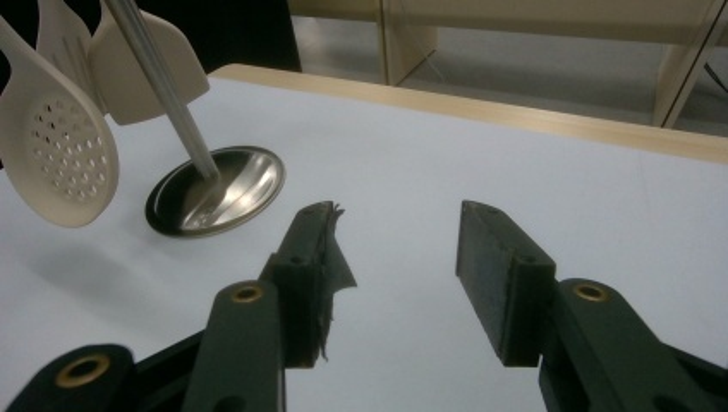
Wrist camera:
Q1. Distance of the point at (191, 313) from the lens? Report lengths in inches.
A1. 11.2 in.

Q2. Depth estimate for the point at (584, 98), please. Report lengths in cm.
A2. 167.3 cm.

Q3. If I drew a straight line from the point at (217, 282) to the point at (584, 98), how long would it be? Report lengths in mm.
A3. 1849 mm.

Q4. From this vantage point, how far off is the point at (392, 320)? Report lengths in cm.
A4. 26.2 cm.

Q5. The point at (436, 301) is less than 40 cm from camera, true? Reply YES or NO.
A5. YES.

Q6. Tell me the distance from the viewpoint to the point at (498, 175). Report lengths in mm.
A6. 359 mm.

